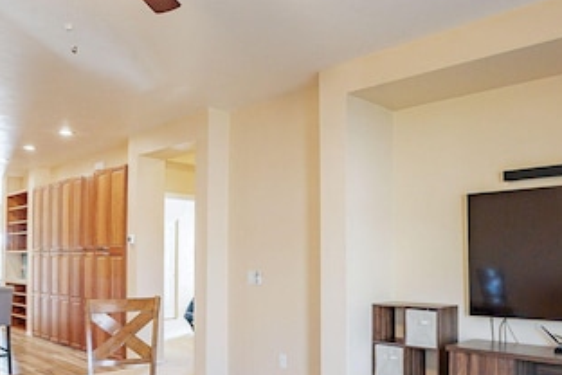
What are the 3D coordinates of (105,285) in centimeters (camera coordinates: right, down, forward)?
(-215, 126, 688)

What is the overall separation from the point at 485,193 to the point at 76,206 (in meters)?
5.94

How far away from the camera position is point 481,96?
386cm

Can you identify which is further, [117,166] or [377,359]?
[117,166]

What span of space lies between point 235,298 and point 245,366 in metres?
0.69

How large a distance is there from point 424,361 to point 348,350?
2.06 ft

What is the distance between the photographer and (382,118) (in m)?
4.35

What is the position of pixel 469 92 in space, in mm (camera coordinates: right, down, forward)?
(1436, -710, 3892)

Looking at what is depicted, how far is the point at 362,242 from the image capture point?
4057 mm

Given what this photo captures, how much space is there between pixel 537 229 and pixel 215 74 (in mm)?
2760

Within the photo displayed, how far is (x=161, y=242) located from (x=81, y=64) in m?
2.87

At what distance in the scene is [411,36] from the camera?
3561 mm

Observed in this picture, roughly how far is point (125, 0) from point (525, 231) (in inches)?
112

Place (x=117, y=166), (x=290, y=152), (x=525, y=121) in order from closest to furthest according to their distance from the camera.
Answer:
(x=525, y=121), (x=290, y=152), (x=117, y=166)

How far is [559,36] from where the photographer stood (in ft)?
9.46

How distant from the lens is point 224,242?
5449 mm

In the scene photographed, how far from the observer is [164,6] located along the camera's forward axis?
254cm

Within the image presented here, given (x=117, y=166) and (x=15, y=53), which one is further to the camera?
(x=117, y=166)

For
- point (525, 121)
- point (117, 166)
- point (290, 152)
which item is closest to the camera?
point (525, 121)

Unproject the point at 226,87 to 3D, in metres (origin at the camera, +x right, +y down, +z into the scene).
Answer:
(-0.44, -0.85, 4.78)

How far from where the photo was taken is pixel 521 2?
9.83 feet

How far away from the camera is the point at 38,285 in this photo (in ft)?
28.3

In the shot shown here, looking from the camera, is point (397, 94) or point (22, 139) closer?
point (397, 94)
